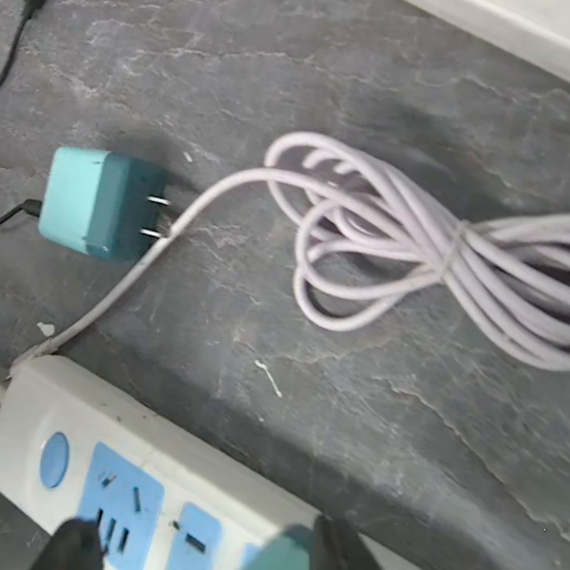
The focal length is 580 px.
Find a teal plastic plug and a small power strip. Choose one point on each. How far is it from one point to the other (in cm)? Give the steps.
Teal plastic plug: pixel (101, 209), depth ≈ 23.4 cm
Small power strip: pixel (90, 457), depth ≈ 21.8 cm
Offset across the image ≈ 8.8 cm
Depth offset = 23.4 - 21.8 = 1.6 cm
Distance = √(offset across the image² + depth offset²) = √(8.8² + 1.6²) = 8.9 cm
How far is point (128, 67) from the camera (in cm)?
27.3
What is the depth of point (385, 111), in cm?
20.7
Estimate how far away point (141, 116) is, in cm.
26.5
